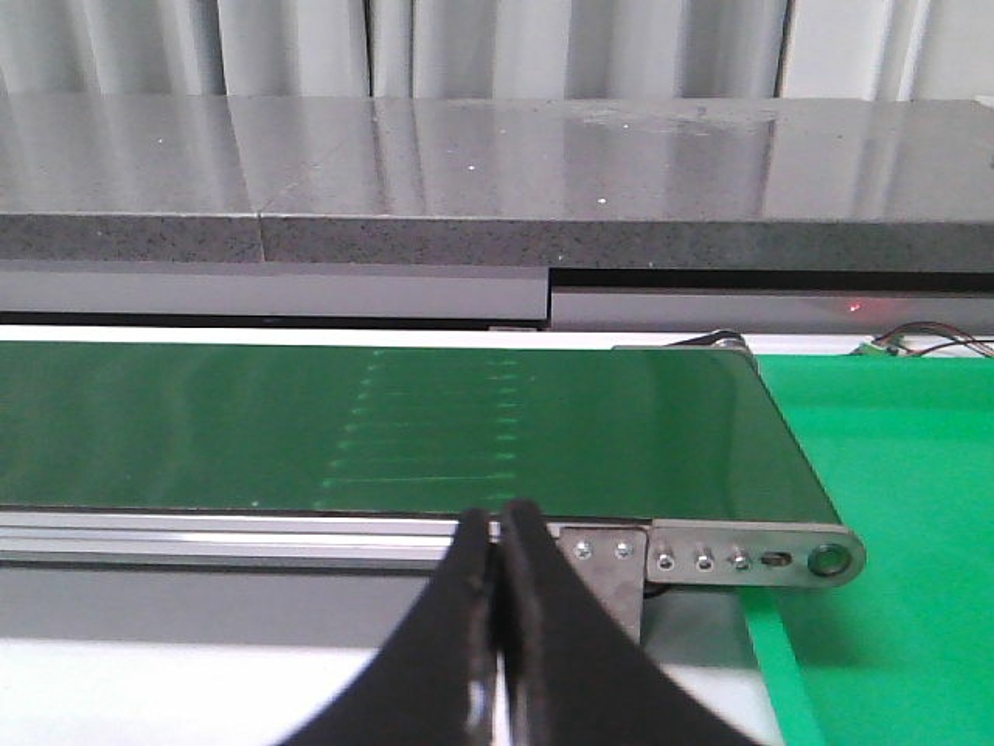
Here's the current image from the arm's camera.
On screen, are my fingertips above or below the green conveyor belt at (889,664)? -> Above.
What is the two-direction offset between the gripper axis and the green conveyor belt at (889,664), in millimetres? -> 161 millimetres to the right, then 162 millimetres down.
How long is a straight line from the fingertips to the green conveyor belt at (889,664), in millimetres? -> About 277 millimetres.
